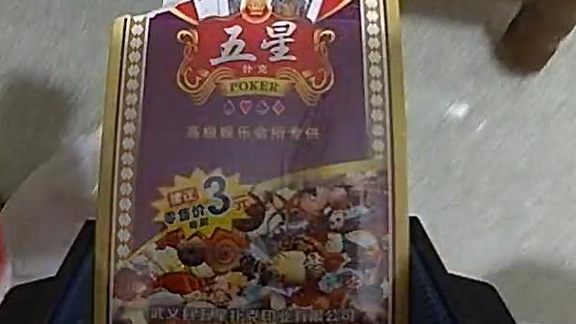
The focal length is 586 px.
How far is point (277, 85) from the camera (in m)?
0.109
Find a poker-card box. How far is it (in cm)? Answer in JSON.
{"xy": [256, 163], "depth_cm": 10.5}
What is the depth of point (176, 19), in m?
0.114
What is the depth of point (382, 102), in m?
0.108
